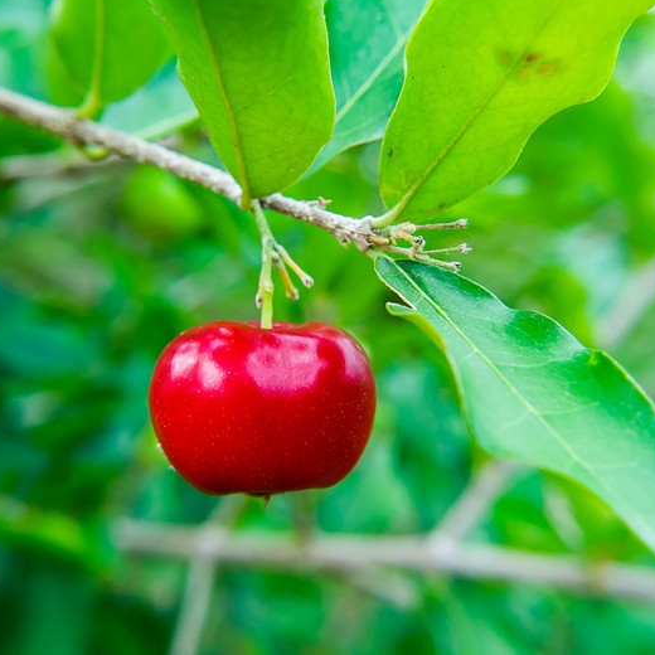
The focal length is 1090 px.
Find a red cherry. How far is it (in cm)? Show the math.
Pixel: (263, 407)
Endpoints: (153, 407), (374, 404)
Span in the image = sqrt((374 - 153)^2 + (407 - 404)^2) = 221 px
Real span ≈ 2.2 cm
Depth = focal length * real span / span in the image = 1090 * 2.2 / 221 = 10.9 cm
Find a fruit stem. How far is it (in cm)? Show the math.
Pixel: (266, 267)
Endpoints: (256, 200), (267, 328)
Span in the image = sqrt((267 - 256)^2 + (328 - 200)^2) = 128 px
Real span ≈ 1.3 cm
Depth = focal length * real span / span in the image = 1090 * 1.3 / 128 = 11.1 cm
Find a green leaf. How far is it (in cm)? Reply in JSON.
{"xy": [554, 403], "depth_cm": 9.7}
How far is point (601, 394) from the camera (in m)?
0.10
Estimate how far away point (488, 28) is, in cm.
10.0
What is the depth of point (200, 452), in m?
0.11
